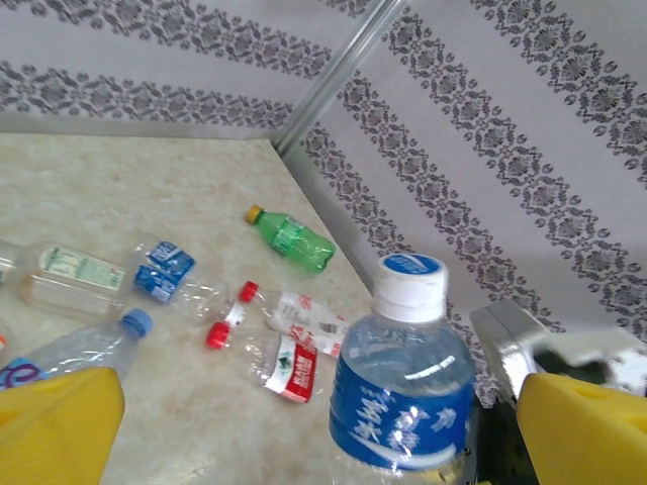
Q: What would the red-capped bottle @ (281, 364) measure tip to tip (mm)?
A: 155
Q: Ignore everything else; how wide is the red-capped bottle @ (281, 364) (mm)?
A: 67
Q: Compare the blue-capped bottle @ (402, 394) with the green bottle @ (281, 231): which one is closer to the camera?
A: blue-capped bottle
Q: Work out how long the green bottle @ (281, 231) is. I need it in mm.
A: 157
